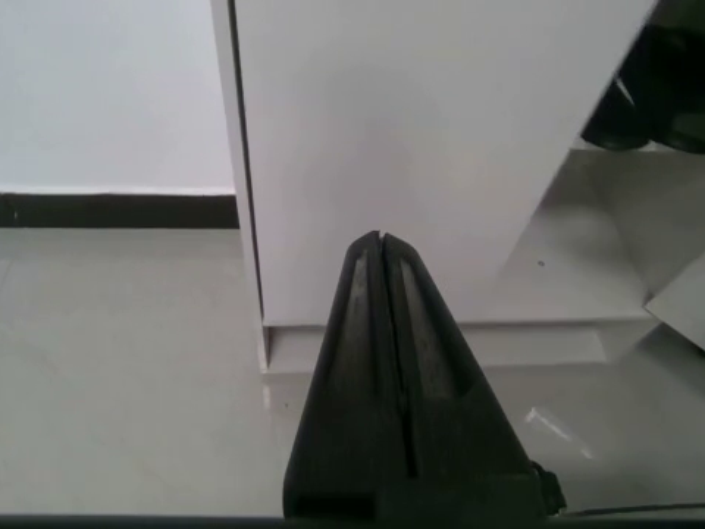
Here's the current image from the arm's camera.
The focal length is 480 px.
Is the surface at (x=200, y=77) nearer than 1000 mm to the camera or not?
yes
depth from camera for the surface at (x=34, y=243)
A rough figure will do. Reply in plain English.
The photo places the surface at (x=34, y=243) at a depth of 757 mm.
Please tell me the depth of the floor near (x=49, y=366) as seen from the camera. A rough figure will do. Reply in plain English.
The camera is separated from the floor near (x=49, y=366) by 653 mm.
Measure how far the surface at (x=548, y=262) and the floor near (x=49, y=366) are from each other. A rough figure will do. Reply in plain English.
The surface at (x=548, y=262) and the floor near (x=49, y=366) are 717 mm apart.
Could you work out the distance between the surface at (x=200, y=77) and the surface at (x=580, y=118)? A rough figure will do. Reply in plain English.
The distance from the surface at (x=200, y=77) to the surface at (x=580, y=118) is 466 mm.
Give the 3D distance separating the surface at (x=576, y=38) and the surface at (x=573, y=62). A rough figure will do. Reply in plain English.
Straight-line distance, the surface at (x=576, y=38) to the surface at (x=573, y=62): 17 mm.
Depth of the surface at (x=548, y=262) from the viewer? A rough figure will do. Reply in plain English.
The surface at (x=548, y=262) lies at roughly 683 mm from the camera.
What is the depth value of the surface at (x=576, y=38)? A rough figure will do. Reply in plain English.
The estimated depth of the surface at (x=576, y=38) from the camera is 326 mm.
